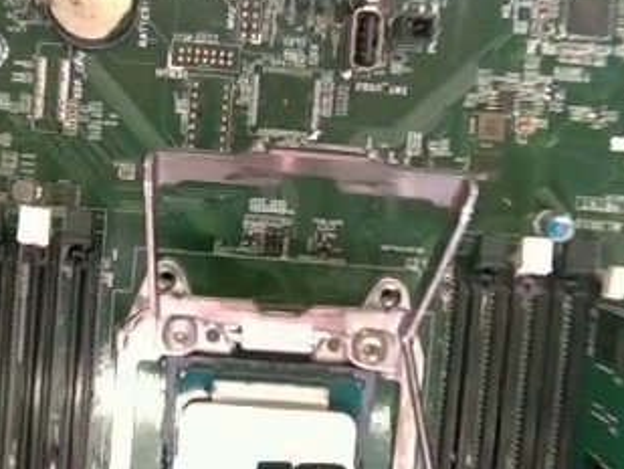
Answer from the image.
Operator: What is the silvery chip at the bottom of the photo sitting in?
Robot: The silvery chip is sitting in a metal-framed socket on the green circuit board.
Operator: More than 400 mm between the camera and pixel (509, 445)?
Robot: no
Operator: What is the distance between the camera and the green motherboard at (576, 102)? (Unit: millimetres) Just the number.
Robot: 208
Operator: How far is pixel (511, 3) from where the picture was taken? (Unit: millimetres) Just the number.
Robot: 203
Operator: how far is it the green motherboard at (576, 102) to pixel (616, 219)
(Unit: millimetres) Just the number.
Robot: 32
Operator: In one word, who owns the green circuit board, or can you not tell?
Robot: Unknown
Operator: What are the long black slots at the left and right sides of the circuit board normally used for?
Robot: They are normally used to hold memory modules.
